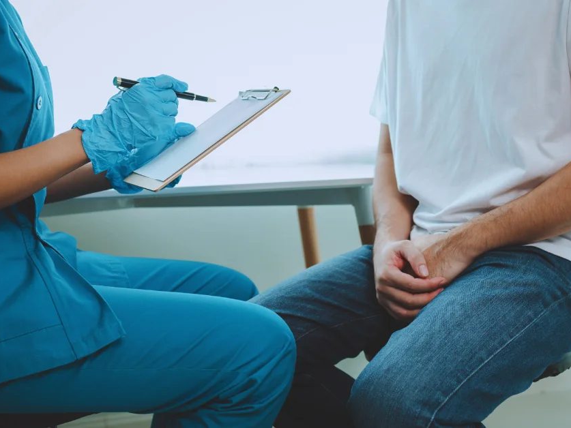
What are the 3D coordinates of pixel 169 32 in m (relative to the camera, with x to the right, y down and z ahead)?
(-0.33, -0.52, 1.73)

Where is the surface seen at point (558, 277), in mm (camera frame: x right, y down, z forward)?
(372, 86, 799)

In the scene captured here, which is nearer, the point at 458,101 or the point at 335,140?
the point at 458,101

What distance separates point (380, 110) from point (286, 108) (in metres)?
0.67

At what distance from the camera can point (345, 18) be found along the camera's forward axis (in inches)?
71.5

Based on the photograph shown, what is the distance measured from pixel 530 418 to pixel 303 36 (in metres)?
1.31

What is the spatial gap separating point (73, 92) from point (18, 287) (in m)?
1.12

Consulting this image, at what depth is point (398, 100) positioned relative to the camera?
1.07 m

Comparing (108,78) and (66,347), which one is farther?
(108,78)

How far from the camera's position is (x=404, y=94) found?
3.49 feet

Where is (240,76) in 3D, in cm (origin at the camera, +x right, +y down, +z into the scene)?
(-13, -41, 177)

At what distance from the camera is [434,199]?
984 millimetres

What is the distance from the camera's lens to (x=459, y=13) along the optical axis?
0.95 meters

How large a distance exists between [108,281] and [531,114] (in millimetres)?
712

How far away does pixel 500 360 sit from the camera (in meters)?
0.71

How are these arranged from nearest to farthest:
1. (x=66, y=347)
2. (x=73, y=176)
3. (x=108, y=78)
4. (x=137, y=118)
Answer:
(x=66, y=347), (x=137, y=118), (x=73, y=176), (x=108, y=78)

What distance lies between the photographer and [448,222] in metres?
0.95

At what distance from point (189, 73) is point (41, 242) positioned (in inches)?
42.0

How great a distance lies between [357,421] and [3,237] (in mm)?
501

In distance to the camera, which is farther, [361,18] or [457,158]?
[361,18]

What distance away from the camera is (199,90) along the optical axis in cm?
176

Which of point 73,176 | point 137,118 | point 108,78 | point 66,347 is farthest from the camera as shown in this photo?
point 108,78

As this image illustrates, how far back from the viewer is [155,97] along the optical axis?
838mm
